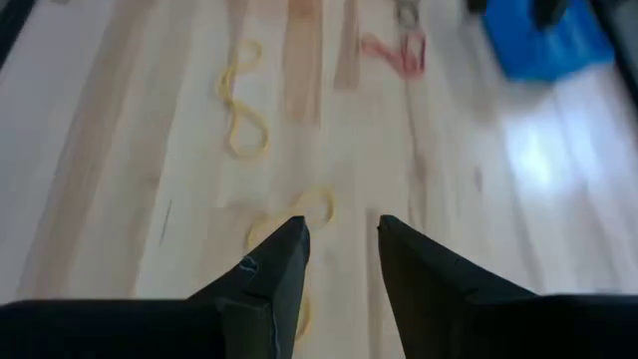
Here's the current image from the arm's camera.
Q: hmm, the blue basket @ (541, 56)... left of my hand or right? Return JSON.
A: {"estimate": "right"}
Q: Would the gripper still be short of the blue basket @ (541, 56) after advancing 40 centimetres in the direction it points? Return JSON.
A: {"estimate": false}
